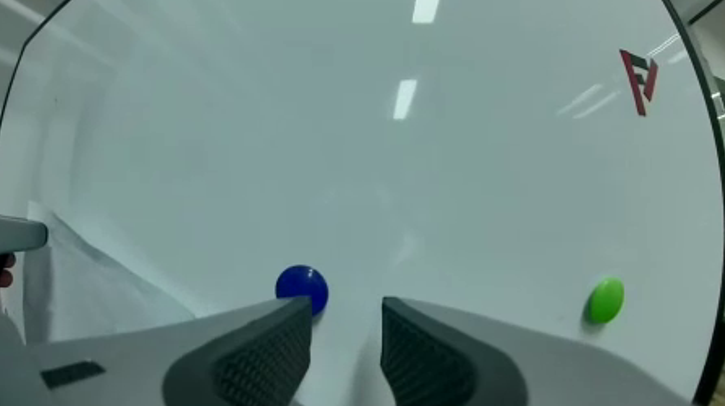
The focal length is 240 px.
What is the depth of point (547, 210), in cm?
11.6
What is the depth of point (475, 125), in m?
0.134
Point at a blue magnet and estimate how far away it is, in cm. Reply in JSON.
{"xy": [301, 288], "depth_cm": 12.5}
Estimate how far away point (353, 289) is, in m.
0.124
